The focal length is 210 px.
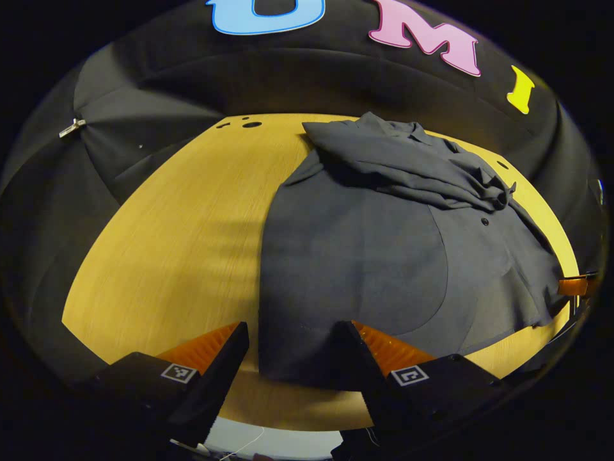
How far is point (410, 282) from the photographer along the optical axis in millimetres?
170

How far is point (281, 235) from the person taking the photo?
8.12 inches

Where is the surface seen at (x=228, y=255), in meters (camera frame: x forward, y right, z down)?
(0.190, -0.077, 0.028)

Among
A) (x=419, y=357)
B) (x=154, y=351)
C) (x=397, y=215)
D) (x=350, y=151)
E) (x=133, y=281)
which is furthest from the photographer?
(x=350, y=151)

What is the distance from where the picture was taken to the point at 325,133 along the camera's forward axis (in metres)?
0.33

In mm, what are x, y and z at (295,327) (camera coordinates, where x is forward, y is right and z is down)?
(143, -9, 85)

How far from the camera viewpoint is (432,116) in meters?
0.46

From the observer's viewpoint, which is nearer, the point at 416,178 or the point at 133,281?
the point at 133,281

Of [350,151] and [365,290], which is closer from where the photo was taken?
[365,290]

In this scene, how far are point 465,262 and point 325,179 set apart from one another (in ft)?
0.72

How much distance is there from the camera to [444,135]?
0.52 metres

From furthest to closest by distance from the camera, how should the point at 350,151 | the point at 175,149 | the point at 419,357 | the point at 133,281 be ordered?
the point at 175,149, the point at 350,151, the point at 133,281, the point at 419,357

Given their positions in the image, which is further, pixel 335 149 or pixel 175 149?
pixel 175 149

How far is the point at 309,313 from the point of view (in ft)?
0.50

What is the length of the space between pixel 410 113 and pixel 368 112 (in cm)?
13.9

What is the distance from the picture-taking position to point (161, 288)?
0.520ft

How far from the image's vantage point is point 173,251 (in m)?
0.19

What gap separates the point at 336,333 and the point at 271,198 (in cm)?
19.1

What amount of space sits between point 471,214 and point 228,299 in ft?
1.11

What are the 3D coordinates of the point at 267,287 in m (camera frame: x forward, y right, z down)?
(0.166, -0.033, 0.055)

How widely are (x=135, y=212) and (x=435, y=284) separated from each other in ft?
1.34

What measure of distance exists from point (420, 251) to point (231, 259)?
195mm

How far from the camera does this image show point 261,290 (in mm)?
165
